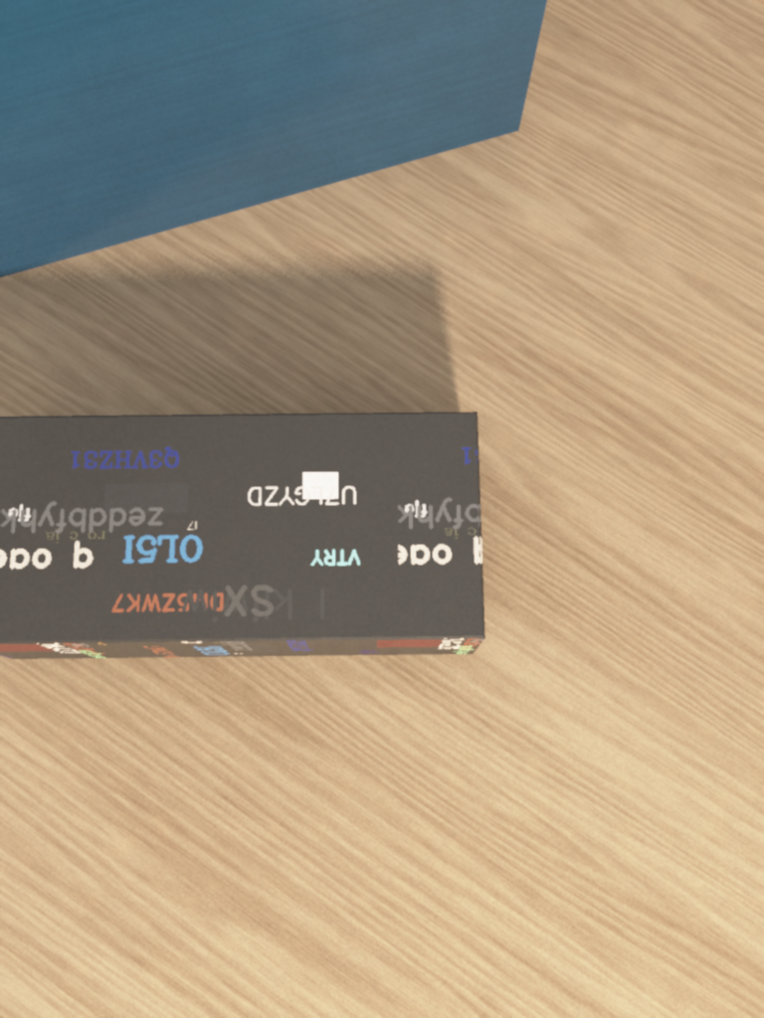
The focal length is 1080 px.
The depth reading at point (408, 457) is 36.4 cm.
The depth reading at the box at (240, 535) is 35.8 cm.
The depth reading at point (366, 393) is 42.2 cm.
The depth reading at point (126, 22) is 32.2 cm.
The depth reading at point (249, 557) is 35.6 cm.
